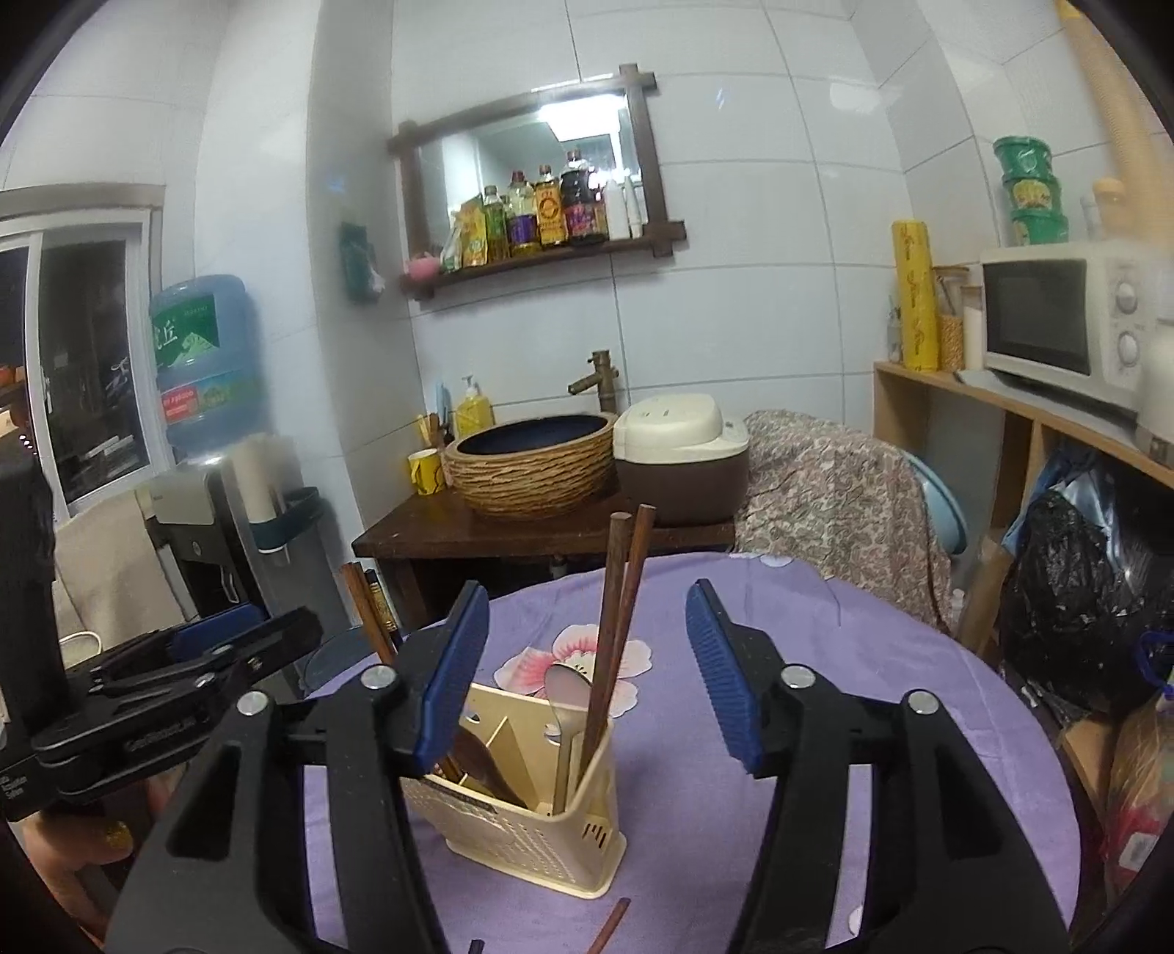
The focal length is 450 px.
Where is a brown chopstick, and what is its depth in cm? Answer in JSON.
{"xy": [356, 584], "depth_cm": 24.2}
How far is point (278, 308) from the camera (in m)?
0.804
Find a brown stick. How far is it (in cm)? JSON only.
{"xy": [593, 740], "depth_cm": 19.9}
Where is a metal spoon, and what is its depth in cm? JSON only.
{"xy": [569, 690], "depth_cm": 21.1}
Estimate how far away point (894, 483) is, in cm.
67.8
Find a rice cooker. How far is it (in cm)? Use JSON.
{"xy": [682, 459], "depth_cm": 69.0}
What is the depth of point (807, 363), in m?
1.070
